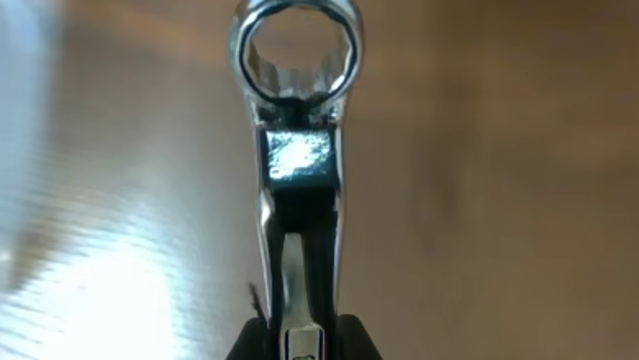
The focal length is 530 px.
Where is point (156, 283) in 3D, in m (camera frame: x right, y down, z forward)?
(-0.081, 0.052, 0.263)

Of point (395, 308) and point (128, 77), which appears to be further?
point (395, 308)

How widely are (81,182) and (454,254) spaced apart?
0.185 meters

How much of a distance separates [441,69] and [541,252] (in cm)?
10.5

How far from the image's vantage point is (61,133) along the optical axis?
0.801ft

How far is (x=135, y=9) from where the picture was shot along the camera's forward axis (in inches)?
9.22

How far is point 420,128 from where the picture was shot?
25.3 cm

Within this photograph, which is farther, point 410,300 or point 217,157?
point 410,300

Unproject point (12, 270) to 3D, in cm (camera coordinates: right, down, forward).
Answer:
(-15.3, 4.5, 25.8)

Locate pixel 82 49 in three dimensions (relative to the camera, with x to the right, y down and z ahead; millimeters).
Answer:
(-109, -60, 237)

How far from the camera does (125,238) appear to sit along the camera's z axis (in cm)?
25.7

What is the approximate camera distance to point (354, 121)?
0.251 meters

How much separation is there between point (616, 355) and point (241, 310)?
0.645 feet

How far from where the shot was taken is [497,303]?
0.275 meters

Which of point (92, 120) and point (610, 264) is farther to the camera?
point (610, 264)

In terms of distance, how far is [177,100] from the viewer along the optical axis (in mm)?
244

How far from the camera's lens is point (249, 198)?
0.256m

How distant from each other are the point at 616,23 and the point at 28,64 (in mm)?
272

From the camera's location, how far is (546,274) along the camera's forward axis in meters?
0.273

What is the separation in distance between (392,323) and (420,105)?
111mm

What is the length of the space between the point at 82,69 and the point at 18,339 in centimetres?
14.2
